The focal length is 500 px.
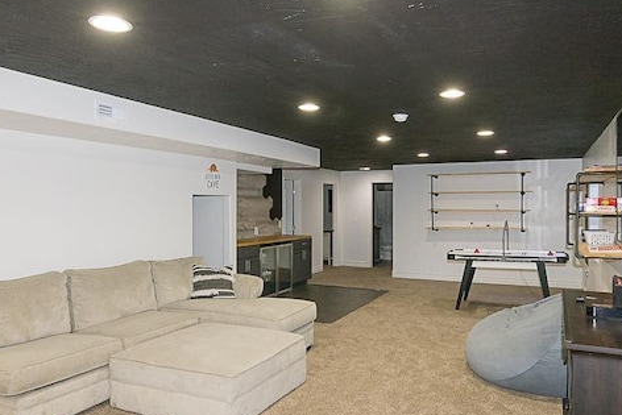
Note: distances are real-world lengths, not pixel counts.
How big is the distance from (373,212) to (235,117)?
22.8ft

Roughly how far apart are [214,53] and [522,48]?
5.16ft

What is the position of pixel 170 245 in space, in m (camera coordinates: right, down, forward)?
(-1.46, 0.40, 5.30)

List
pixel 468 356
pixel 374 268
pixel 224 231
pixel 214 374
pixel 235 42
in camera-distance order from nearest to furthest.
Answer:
1. pixel 235 42
2. pixel 214 374
3. pixel 468 356
4. pixel 224 231
5. pixel 374 268

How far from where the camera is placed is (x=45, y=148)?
3979 mm

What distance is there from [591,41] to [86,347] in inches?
134

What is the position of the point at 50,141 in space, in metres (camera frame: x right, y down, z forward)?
(-2.04, -0.52, 4.02)

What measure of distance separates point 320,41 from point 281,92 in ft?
3.63

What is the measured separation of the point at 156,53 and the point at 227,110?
148cm

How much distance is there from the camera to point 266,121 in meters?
4.67

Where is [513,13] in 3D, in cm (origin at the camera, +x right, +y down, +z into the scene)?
(84, -80, 206)

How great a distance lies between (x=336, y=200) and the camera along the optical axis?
11.2m

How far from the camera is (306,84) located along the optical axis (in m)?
3.28

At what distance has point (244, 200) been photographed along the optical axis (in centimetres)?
782

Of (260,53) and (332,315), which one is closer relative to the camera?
(260,53)

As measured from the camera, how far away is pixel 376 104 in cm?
388

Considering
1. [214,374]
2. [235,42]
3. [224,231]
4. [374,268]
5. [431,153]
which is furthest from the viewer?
[374,268]

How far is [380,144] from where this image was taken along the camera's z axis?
630 centimetres

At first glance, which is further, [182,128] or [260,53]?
[182,128]

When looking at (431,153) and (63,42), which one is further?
(431,153)

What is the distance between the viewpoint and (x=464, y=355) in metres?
4.56

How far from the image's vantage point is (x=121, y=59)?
2.79m

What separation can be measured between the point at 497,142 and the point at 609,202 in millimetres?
3272
